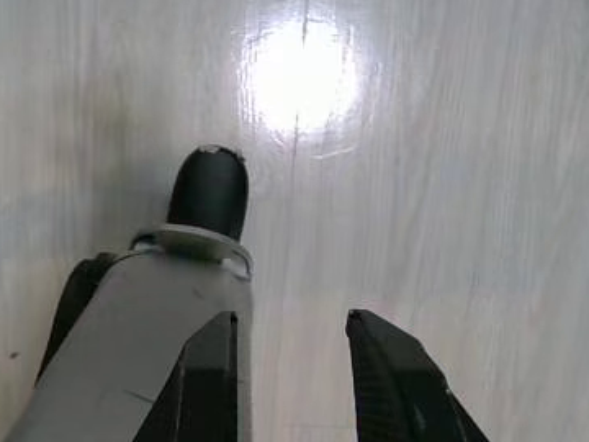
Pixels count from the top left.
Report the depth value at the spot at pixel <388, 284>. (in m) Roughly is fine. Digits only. 0.67
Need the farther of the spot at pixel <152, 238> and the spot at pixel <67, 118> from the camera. spot at pixel <67, 118>
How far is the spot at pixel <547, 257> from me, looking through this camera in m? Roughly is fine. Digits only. 0.68
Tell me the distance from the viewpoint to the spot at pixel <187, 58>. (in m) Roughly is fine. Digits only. 0.60
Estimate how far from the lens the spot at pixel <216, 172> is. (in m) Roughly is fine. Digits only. 0.61
